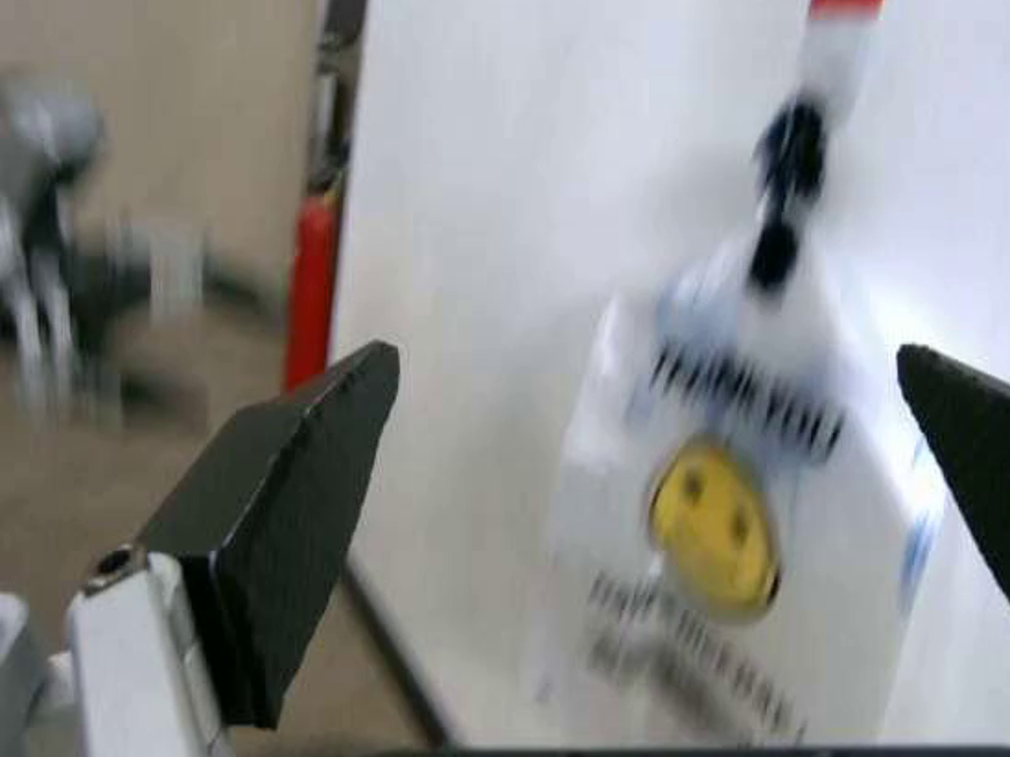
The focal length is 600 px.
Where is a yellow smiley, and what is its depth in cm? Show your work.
Location: (710, 520)
Endpoints: (673, 565), (762, 499)
Span in the image = √((762 - 673)² + (565 - 499)²) = 111 px
True span ≈ 8.4 cm
Distance from the camera = focal length · true span / span in the image = 600 · 8.4 / 111 = 45.4 cm
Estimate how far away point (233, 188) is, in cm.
188.2
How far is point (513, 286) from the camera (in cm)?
65.1
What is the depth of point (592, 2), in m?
0.568
